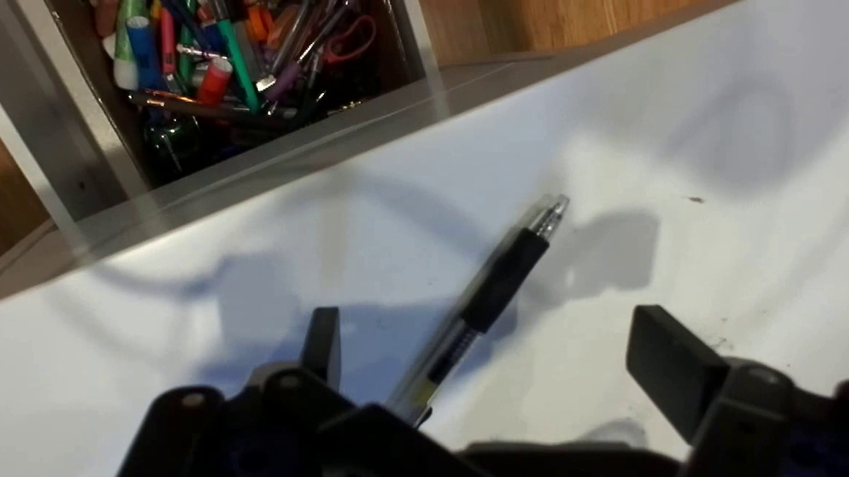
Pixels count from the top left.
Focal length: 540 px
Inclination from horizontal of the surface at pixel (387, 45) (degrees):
77
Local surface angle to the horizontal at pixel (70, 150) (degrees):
85
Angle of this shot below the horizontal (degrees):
65
